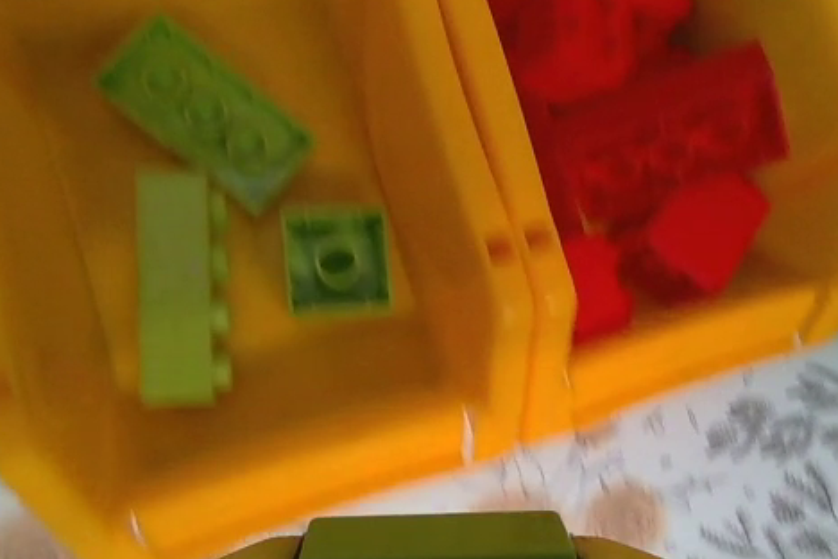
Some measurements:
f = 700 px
If the aim is to nudge the red lego at (593, 258) so it ends up further from the lime green lego at (176, 92), should the gripper contact the red lego at (593, 258) on its right or left side from the camera's perspective?
A) left
B) right
-> A) left
Suppose the lime green lego at (176, 92) gets packed so it sits right over the red lego at (593, 258). In the photo, does the lime green lego at (176, 92) move right or left?
A) right
B) left
-> A) right
If you slide a sheet of paper down over the printed photo from its top edge, which of the lime green brick at (185, 321) or the lime green lego at (176, 92) gets hidden first?
A) the lime green lego
B) the lime green brick
-> A) the lime green lego
Treated as a south-up map, would the lime green lego at (176, 92) lie to the north of the lime green brick at (185, 321)?
A) yes
B) no
-> B) no
